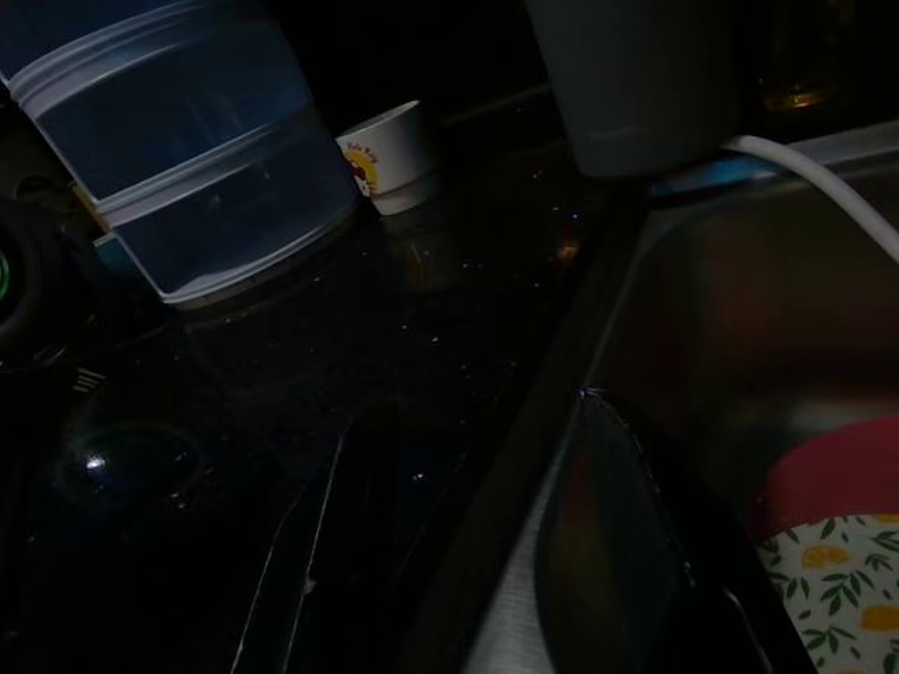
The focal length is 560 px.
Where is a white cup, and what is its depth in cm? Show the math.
Pixel: (388, 153)
Opposite edges: (355, 179), (428, 146)
Size in the image = sqrt((428 - 355)^2 + (179 - 146)^2) = 80 px
Real size: about 7.6 cm
Depth = focal length * real size / size in the image = 560 * 7.6 / 80 = 53.2 cm
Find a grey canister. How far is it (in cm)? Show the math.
Pixel: (641, 69)
Opposite edges: (554, 90), (732, 77)
Size in the image = sqrt((732 - 554)^2 + (90 - 77)^2) = 178 px
Real size: about 11.1 cm
Depth = focal length * real size / size in the image = 560 * 11.1 / 178 = 34.9 cm
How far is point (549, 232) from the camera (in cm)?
35.6
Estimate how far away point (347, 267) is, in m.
0.461
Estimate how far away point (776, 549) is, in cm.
34.2
